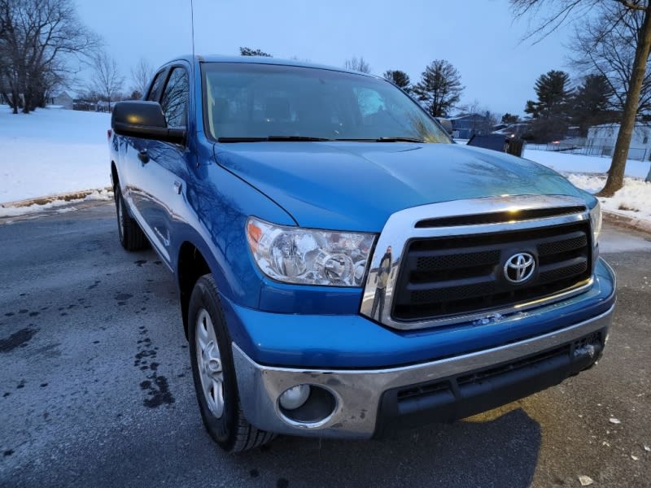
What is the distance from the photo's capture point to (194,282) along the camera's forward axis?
2447mm

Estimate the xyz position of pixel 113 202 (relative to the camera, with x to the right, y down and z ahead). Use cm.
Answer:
(-393, -78, 826)

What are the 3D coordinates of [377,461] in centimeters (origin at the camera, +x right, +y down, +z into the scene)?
(23, 96, 196)

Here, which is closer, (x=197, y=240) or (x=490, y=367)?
(x=490, y=367)

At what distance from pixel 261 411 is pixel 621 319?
3323 mm

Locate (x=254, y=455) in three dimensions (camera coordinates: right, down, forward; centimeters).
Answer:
(-31, 93, 196)

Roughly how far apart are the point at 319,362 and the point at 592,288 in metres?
1.38

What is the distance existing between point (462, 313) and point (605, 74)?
25.8 m

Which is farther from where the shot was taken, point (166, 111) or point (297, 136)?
point (166, 111)

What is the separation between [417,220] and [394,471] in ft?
3.70

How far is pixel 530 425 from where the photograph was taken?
224cm

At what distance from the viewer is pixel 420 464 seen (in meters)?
1.96

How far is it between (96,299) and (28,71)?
1664 inches

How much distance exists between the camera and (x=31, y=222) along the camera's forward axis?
6.27m

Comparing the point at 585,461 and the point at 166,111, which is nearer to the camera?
the point at 585,461

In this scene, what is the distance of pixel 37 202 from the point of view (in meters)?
7.25

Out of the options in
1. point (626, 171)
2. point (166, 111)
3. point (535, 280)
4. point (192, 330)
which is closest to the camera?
point (535, 280)

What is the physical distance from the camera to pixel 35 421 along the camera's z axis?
7.09ft

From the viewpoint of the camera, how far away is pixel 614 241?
6102 millimetres

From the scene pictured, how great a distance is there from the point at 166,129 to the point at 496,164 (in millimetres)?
1743

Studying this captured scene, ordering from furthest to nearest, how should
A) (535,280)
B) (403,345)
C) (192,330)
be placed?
(192,330)
(535,280)
(403,345)

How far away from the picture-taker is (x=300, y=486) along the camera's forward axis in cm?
181

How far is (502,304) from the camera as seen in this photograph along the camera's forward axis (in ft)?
5.72
